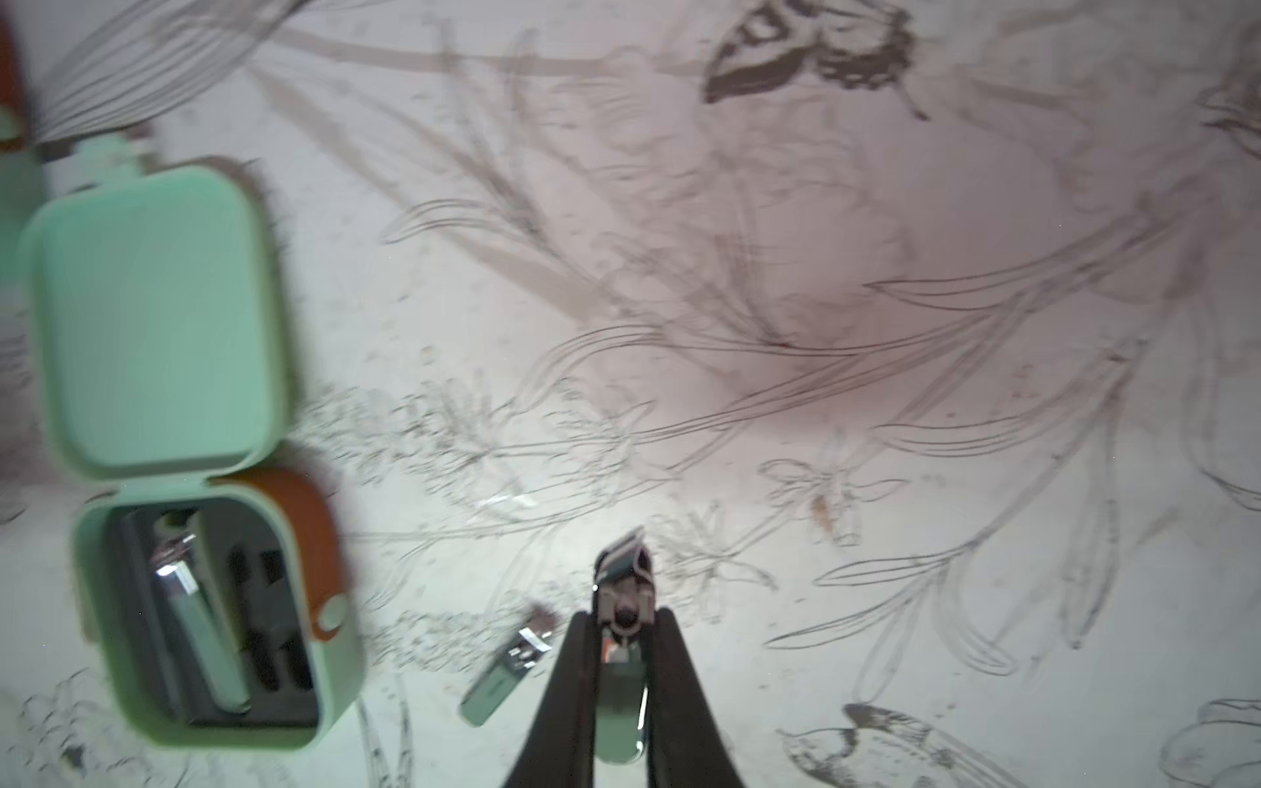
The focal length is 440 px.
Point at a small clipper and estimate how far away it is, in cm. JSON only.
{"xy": [527, 647], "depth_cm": 16.8}
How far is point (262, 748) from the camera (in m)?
0.187
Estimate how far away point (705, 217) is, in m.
0.147
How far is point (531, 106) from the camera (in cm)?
15.0
